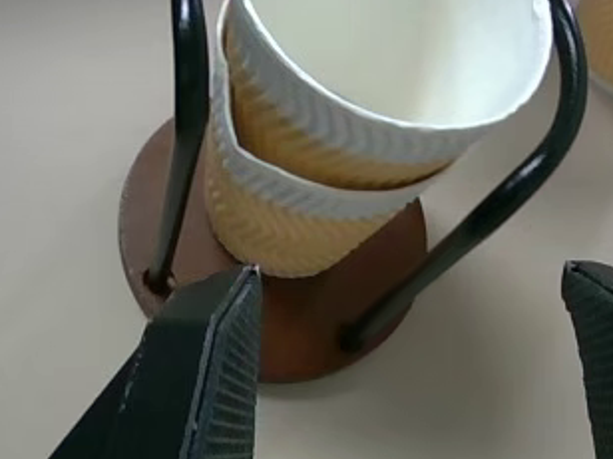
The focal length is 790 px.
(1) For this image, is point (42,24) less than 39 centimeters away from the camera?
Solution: Yes.
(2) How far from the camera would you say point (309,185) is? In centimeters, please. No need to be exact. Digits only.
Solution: 18
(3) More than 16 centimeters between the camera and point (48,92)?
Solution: Yes.
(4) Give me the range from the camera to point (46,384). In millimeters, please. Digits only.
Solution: 244
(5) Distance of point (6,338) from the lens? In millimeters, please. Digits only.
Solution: 246
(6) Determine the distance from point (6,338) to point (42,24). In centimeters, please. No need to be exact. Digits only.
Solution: 12
